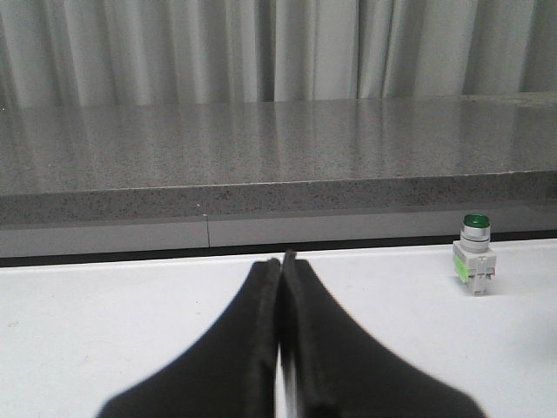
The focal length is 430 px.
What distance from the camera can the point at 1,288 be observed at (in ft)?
1.59

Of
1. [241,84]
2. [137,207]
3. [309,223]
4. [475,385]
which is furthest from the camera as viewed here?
[241,84]

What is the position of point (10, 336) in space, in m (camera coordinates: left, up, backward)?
(0.254, -0.139, -0.407)

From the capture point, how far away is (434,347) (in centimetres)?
37.7

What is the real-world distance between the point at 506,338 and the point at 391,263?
15.2 centimetres

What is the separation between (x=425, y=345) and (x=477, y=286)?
4.09 inches

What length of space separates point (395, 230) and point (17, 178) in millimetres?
489

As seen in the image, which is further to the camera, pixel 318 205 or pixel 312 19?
pixel 312 19

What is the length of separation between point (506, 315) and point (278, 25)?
33.33 inches

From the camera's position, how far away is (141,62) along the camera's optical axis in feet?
3.49

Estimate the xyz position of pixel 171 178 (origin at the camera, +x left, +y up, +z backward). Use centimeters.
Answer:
(13.4, 1.3, -53.2)

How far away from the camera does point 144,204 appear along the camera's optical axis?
0.51 metres

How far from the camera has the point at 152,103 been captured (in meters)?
1.11

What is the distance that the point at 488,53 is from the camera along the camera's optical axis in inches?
46.73

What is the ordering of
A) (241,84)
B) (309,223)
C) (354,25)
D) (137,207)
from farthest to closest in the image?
(241,84) → (354,25) → (309,223) → (137,207)

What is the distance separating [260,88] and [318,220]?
0.65 metres

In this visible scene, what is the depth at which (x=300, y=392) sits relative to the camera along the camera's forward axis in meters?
0.07

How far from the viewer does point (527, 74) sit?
1.17m

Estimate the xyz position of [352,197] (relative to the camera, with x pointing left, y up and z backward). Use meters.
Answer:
(-0.088, -0.009, -0.517)

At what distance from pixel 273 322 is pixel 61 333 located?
0.40 meters

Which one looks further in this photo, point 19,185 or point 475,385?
point 19,185

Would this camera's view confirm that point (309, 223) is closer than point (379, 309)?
No

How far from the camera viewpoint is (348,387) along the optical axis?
0.06m
